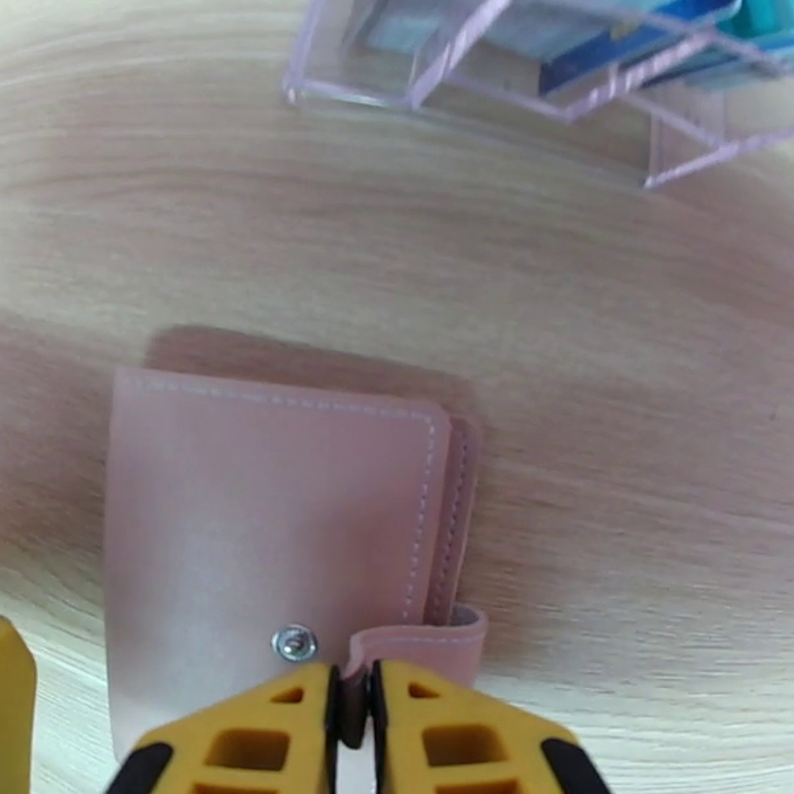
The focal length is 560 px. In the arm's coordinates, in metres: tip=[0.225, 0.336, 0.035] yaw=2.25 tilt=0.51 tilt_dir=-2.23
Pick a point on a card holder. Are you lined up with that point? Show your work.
Card holder: pixel (266, 522)
Spot straight below the gripper: (362, 681)
Gap right in the picture ≈ -0.021 m
Gap up in the picture ≈ 0.027 m
Picture right, in the arm's axes = (cos(yaw), sin(yaw)) = (cos(2.25), sin(2.25)) = (-0.628, 0.778)
Picture up, in the arm's axes = (-sin(yaw), cos(yaw)) = (-0.778, -0.628)
Move = gap right × picture right + gap up × picture up = -0.021 × (-0.628, 0.778) + 0.027 × (-0.778, -0.628) = (-0.008, -0.033) m
New position = tip + move = (0.225, 0.336) + (-0.008, -0.033) = (0.217, 0.303) m
Length of the move = √((-0.008)² + (-0.033)²) = 0.034 m
Lined up (within 0.02 m)? 0.034 ≥ 0.02, so no
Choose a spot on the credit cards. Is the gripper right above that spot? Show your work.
Credit cards: pixel (620, 51)
Spot straight below the gripper: (362, 681)
Gap right in the picture ≈ 0.049 m
Gap up in the picture ≈ 0.112 m
Picture right, in the arm's axes = (cos(yaw), sin(yaw)) = (cos(2.25), sin(2.25)) = (-0.628, 0.778)
Picture up, in the arm's axes = (-sin(yaw), cos(yaw)) = (-0.778, -0.628)
Move = gap right × picture right + gap up × picture up = 0.049 × (-0.628, 0.778) + 0.112 × (-0.778, -0.628) = (-0.118, -0.032) m
New position = tip + move = (0.225, 0.336) + (-0.118, -0.032) = (0.107, 0.304) m
Length of the move = √((-0.118)² + (-0.032)²) = 0.122 m
Lined up (within 0.02 m)? 0.122 ≥ 0.02, so no
